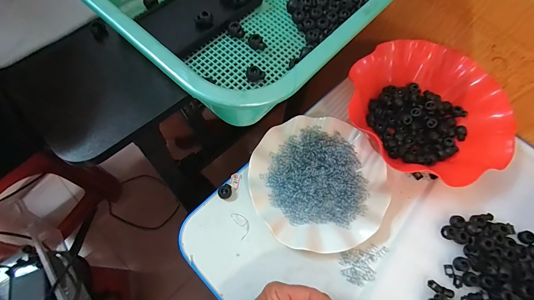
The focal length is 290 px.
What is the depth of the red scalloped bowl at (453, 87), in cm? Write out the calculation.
Opposite edges: (348, 117), (515, 117)
Actual size ≈ 24.2 cm
Apparent size = 515 - 348 = 167 px
Depth = focal length * actual size / apparent size = 290 * 24.2 / 167 = 42.0 cm
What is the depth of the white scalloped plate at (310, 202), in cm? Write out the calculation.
Opposite edges: (248, 184), (387, 184)
Actual size ≈ 18.5 cm
Apparent size = 387 - 248 = 139 px
Depth = focal length * actual size / apparent size = 290 * 18.5 / 139 = 38.6 cm
